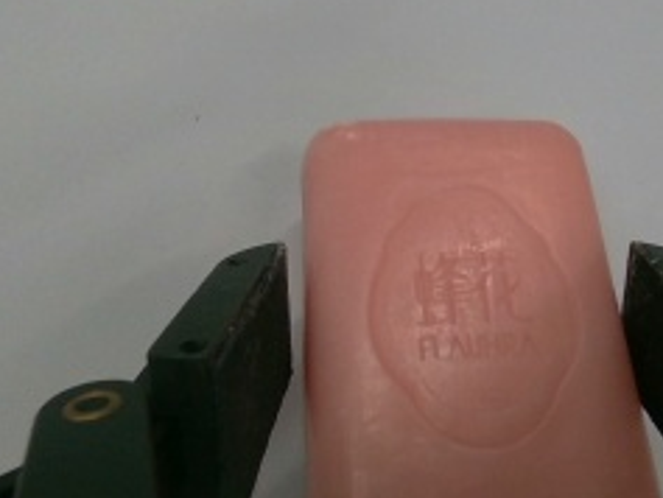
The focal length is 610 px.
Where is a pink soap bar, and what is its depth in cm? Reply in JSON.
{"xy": [485, 479], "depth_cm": 7.3}
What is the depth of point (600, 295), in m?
0.083
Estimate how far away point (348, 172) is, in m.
0.086
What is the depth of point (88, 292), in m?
0.120
